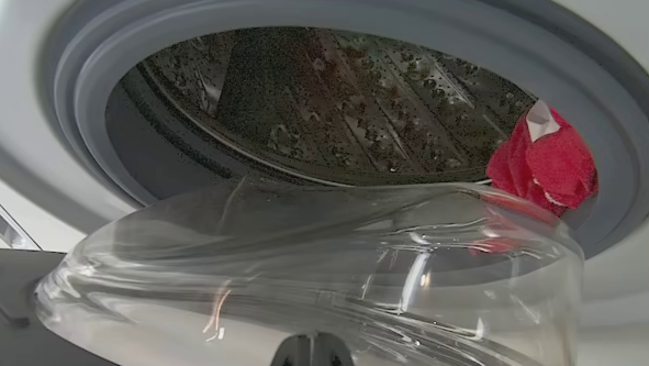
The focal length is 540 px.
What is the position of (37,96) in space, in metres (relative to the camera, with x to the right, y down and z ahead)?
(-0.137, -0.041, 0.264)

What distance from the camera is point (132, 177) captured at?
0.33 metres

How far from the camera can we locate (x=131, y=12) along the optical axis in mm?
199

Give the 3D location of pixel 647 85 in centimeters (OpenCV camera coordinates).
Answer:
(10.4, -3.1, 18.9)

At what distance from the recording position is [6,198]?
36.0cm

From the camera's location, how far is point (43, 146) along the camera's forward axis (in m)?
0.31

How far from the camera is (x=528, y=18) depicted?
0.17m

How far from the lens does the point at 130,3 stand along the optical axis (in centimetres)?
19.5

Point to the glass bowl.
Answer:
[342,309]

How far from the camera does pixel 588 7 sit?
6.67 inches

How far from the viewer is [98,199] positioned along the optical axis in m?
0.37
